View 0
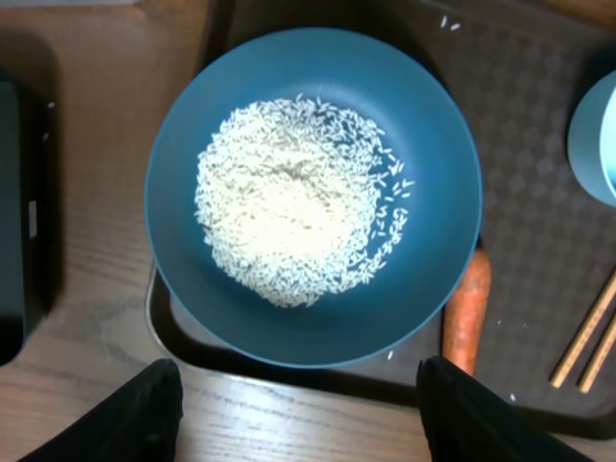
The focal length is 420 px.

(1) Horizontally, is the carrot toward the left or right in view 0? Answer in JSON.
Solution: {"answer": "right"}
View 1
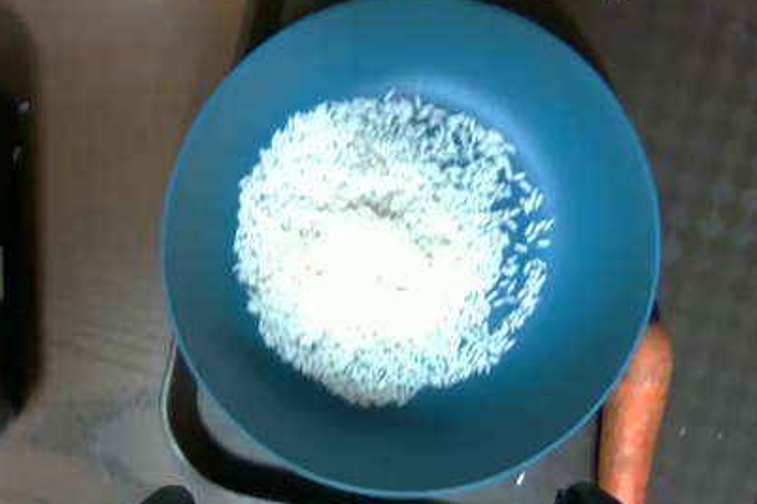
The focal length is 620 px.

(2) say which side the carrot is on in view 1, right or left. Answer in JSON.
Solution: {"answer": "right"}
